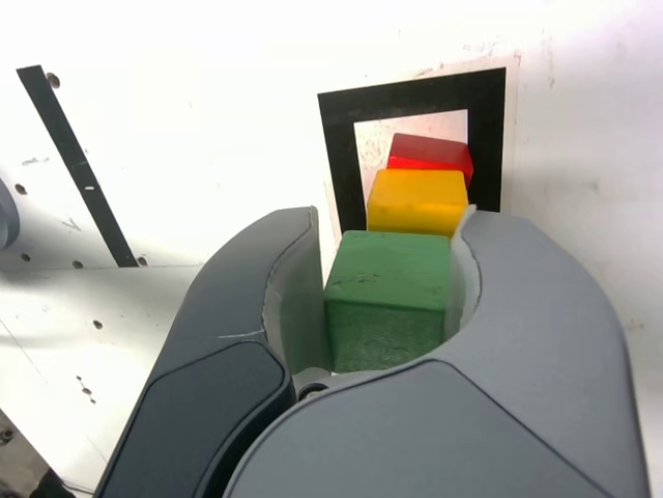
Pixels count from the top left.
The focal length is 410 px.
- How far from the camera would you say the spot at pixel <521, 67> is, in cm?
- about 19.8 centimetres
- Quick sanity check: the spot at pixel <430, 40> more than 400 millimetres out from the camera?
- no
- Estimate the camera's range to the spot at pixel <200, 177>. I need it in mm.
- about 268 millimetres
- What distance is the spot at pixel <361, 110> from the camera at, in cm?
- about 22.4 centimetres
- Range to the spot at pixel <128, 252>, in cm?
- about 31.7 centimetres
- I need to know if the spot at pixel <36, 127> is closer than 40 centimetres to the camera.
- yes
